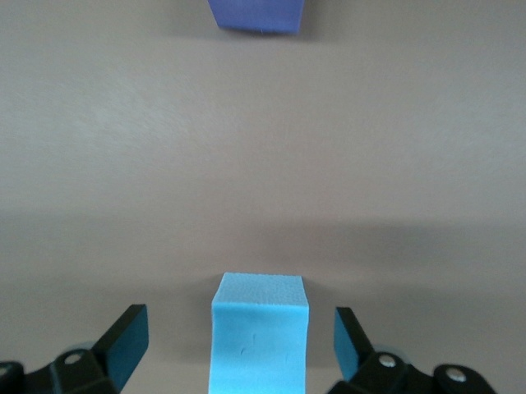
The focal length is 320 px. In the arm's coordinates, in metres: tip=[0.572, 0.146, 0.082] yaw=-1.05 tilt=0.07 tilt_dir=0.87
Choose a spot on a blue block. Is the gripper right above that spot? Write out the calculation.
Blue block: pixel (260, 311)
Where the gripper would land: (251, 277)
Error right in the image ≈ 0.008 m
Error up in the image ≈ -0.009 m
Image right, in the arm's axes = (cos(yaw), sin(yaw)) = (cos(-1.05), sin(-1.05)) = (0.498, -0.867)
Image up, in the arm's axes = (-sin(yaw), cos(yaw)) = (0.867, 0.498)
Move = error right * image right + error up * image up = 0.008 * (0.498, -0.867) + (-0.009) * (0.867, 0.498) = (-0.004, -0.011) m
New position = tip + move = (0.572, 0.146) + (-0.004, -0.011) = (0.568, 0.135) m
Length of the move = sqrt((-0.004)^2 + (-0.011)^2) = 0.012 m
Lined up (within 0.02 m)? 0.012 < 0.02, so yes
